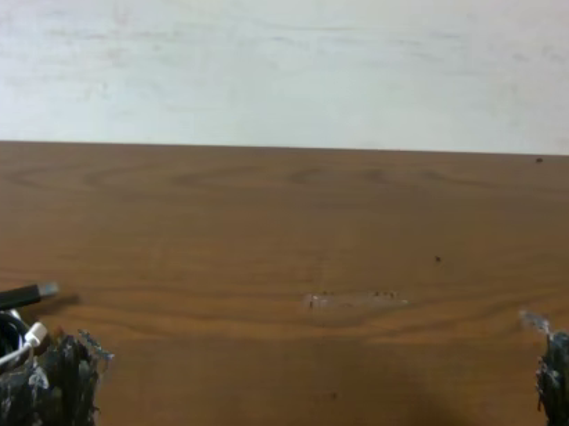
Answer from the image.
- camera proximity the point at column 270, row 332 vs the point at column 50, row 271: The point at column 270, row 332.
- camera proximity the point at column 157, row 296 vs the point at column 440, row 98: The point at column 157, row 296.
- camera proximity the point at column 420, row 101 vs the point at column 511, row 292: The point at column 511, row 292.
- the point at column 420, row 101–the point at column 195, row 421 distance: 47.2 cm.
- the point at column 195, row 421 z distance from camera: 26.8 cm.
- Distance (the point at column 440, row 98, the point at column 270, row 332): 40.4 cm.
